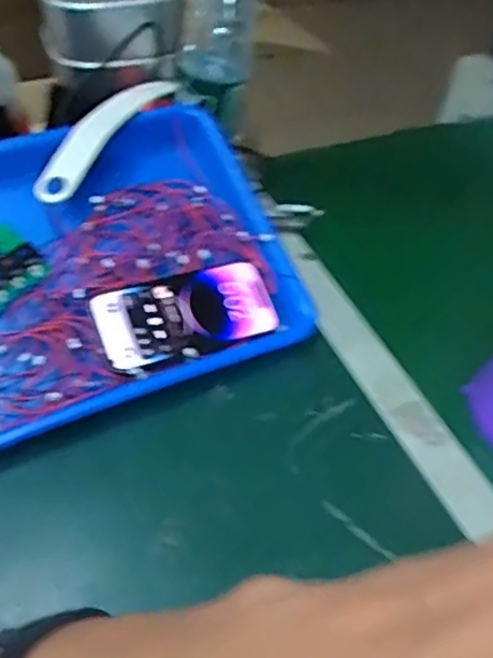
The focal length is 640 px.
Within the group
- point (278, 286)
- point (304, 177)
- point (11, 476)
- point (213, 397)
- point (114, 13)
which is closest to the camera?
point (11, 476)

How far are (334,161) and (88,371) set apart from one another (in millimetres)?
436

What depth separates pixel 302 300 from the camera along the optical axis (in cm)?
53.5

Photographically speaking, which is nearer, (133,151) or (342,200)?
(133,151)

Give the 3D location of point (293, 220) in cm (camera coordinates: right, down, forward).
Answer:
(4.5, -10.3, 64.2)

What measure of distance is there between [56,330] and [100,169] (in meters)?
0.147

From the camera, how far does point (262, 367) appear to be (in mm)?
506

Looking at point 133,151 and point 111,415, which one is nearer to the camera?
point 111,415

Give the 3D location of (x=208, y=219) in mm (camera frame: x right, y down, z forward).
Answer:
(-34, -94, 574)

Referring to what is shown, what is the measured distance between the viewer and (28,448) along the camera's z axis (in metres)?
0.440

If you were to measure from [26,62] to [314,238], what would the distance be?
2.585 ft

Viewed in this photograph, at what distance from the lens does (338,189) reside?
0.756 metres

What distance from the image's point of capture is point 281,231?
2.047ft

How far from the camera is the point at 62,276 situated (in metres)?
0.520

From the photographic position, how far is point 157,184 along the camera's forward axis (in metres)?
0.577

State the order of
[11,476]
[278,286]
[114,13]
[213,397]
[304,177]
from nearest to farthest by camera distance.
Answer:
[11,476] → [213,397] → [278,286] → [114,13] → [304,177]

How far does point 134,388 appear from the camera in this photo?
18.47 inches

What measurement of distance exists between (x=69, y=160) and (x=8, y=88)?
0.225 meters

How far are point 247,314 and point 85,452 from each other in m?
0.175

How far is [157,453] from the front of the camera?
1.570 feet

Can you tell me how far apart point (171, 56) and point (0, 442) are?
428 millimetres

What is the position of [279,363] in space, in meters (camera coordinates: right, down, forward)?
(0.026, 0.029, 0.510)
